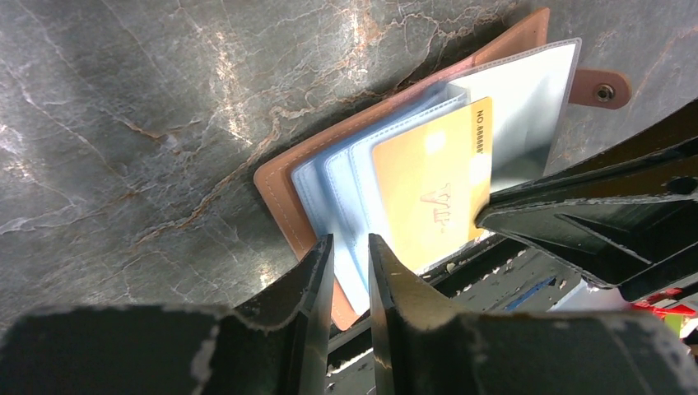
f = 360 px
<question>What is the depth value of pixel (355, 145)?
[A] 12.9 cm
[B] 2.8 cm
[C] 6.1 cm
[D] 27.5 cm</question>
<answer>A</answer>
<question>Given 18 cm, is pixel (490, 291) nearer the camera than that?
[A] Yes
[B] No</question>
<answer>B</answer>
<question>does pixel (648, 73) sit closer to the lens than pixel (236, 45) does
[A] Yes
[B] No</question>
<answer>B</answer>
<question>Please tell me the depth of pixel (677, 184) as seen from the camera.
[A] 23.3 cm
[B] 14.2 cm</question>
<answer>B</answer>
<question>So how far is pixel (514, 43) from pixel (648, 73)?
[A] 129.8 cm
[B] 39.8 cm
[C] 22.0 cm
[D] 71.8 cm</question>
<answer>C</answer>
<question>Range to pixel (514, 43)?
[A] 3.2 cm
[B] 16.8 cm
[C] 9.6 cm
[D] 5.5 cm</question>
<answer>B</answer>
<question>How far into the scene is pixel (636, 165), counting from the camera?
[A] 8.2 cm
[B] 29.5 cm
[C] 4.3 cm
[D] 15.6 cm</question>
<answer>D</answer>
